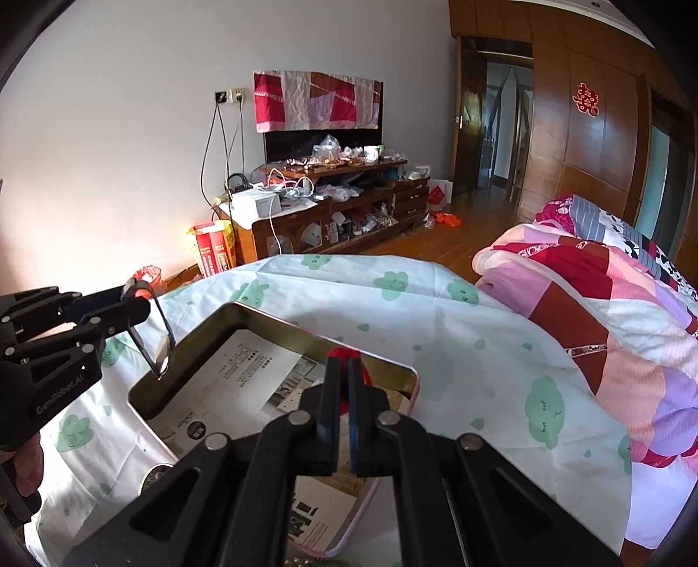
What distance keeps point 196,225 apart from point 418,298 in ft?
4.608

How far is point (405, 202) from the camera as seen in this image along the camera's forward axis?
1769 millimetres

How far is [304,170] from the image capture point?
1.253m

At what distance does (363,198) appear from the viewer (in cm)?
148.6

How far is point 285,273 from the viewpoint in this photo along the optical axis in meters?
0.360

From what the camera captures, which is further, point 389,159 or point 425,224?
point 425,224

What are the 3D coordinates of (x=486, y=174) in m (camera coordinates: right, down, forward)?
(2.275, -1.914, 3.414)

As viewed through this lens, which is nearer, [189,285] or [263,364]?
[263,364]

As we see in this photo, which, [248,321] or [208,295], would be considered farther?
[208,295]

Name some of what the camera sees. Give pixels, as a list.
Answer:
- red cord (342, 353)

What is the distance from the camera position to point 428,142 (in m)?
2.201

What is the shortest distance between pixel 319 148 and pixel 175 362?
1471 millimetres

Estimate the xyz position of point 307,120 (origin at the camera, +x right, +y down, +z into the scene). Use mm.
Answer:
(-187, -997, 1266)

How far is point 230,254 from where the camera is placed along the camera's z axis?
1.292 meters

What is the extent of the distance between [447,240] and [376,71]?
143.7 cm

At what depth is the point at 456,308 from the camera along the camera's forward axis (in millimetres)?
298

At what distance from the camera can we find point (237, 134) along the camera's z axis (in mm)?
1196

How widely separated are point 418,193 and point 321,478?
1972mm
